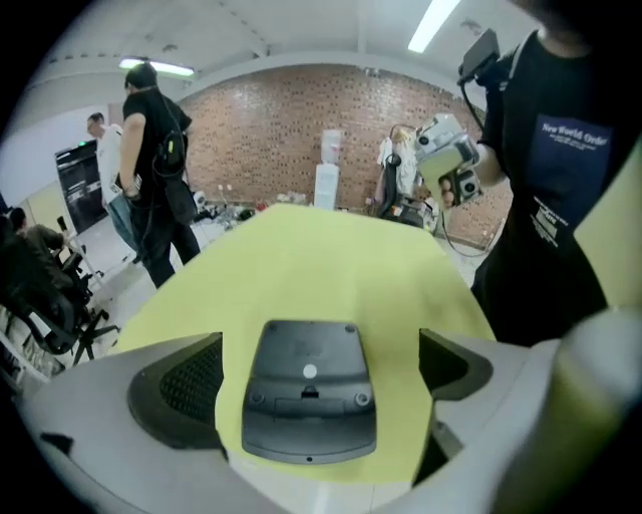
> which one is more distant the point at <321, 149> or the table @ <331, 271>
the point at <321, 149>
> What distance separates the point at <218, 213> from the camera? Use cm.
216cm
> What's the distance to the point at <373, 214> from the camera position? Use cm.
222cm
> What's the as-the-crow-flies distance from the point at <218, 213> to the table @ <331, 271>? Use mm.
2669mm
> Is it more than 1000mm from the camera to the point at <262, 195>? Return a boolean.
true
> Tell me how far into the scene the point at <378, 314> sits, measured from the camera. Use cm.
21cm
